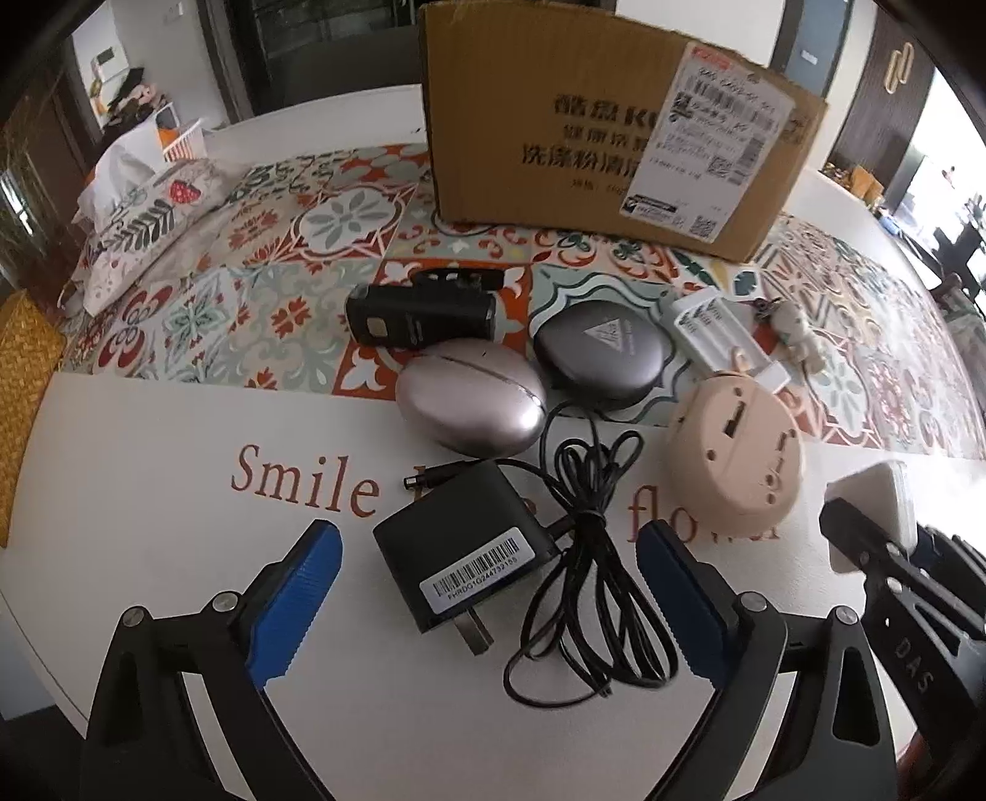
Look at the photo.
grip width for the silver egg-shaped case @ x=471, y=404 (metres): 0.062
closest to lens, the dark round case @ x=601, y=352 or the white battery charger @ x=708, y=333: dark round case
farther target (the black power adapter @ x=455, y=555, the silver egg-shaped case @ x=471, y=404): silver egg-shaped case
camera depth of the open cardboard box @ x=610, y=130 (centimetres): 15.8
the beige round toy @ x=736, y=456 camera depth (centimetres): 12.8
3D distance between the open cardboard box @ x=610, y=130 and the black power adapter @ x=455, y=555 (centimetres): 22.3
